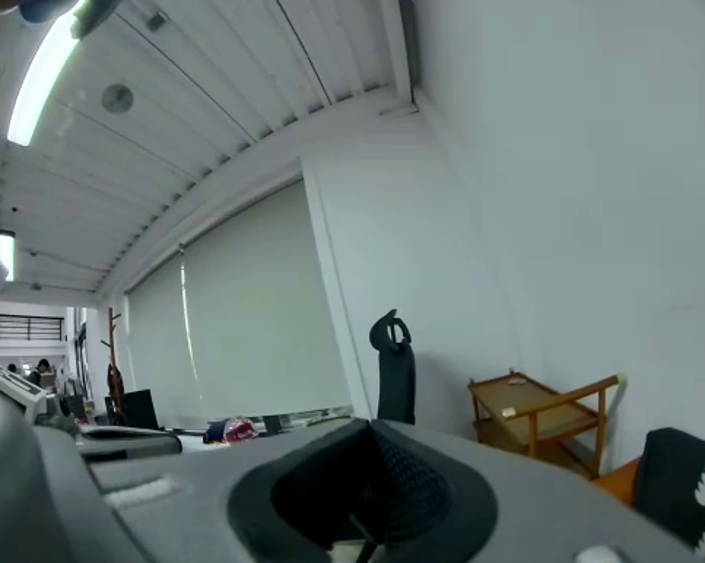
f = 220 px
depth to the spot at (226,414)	168 cm
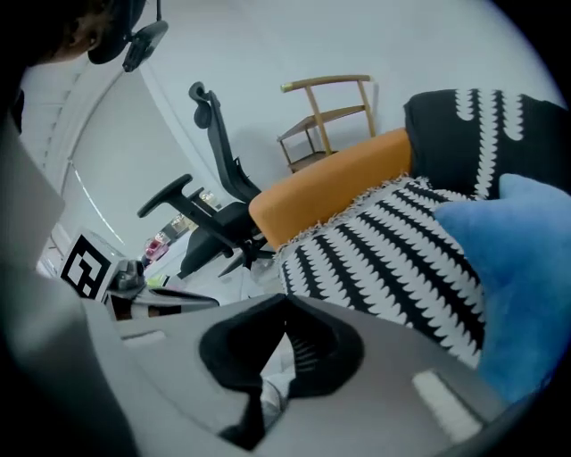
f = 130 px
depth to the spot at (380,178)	37 cm
